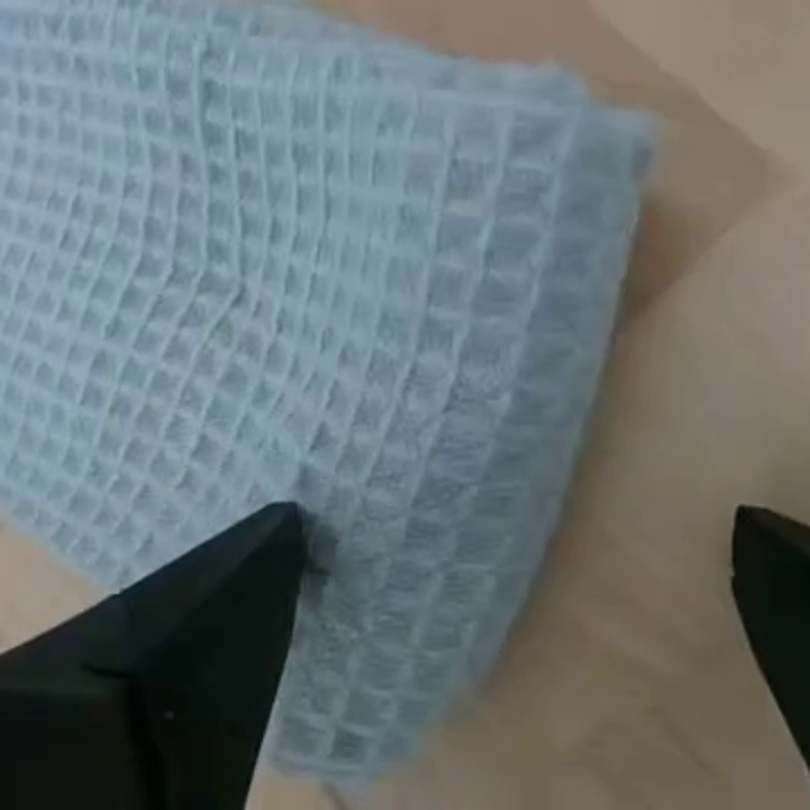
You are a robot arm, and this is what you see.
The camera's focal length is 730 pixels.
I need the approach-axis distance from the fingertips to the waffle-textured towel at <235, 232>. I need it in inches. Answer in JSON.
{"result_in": 1.7}
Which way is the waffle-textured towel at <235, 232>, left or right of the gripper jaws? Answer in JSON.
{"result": "left"}
